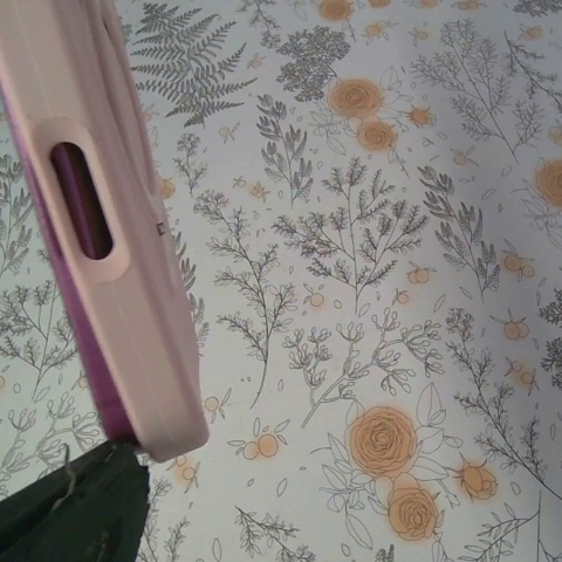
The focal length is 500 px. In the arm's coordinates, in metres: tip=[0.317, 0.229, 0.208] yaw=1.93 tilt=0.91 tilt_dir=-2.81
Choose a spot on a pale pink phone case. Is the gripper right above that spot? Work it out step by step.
Pale pink phone case: at (52, 38)
Going straight down, the gripper lands at: (359, 510)
Gap right in the picture ≈ -0.048 m
Gap up in the picture ≈ 0.055 m
Picture right, in the arm's axes = (cos(yaw), sin(yaw)) = (cos(1.93), sin(1.93)) = (-0.352, 0.936)
Picture up, in the arm's axes = (-sin(yaw), cos(yaw)) = (-0.936, -0.352)
Move = gap right × picture right + gap up × picture up = -0.048 × (-0.352, 0.936) + 0.055 × (-0.936, -0.352) = (-0.035, -0.064) m
Target = tip + move = (0.317, 0.229) + (-0.035, -0.064) = (0.282, 0.165) m
Length of the move = √((-0.035)² + (-0.064)²) = 0.073 m
Lined up (within 0.02 m)? 0.073 ≥ 0.02, so no
